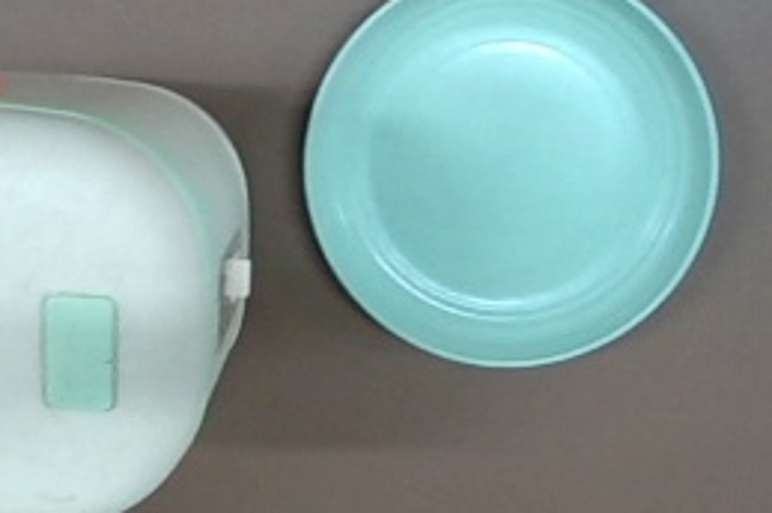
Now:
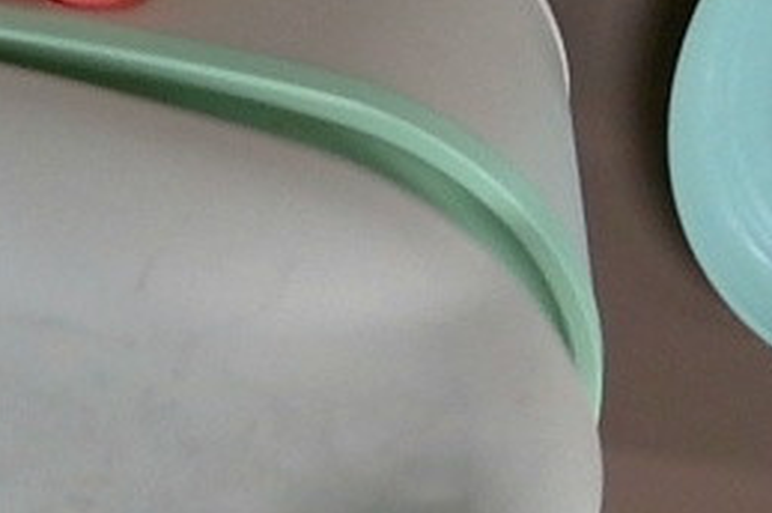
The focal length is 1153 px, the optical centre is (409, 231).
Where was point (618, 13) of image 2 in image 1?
[280, 152]
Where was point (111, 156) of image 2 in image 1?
out of view
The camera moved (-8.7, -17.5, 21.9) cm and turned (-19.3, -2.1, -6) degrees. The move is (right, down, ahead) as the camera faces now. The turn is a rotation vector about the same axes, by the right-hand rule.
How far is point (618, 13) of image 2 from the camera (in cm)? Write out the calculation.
Match in image 1: (280, 152)
Lens distortion: small
With the camera's turn undone = (280, 152) rotated by (19.3, 2.1, 6) degrees = (345, -274)
Disparity in y = -274 - 13 = -287 px
Pixels from centre = -274 - 231 = -505 px
Depth = (focal length × move down - pixels from centre × move ahead) / disparity = (1153 × (-17.5) - (-505) × 21.9) / (-287) = (-20177.5 - (-11059.5)) / (-287) = -9118 / (-287) = 31.8 cm
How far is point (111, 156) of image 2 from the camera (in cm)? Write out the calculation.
Match in image 1: out of view, so can't triangulate
Estimated depth ≈ 15.7 cm
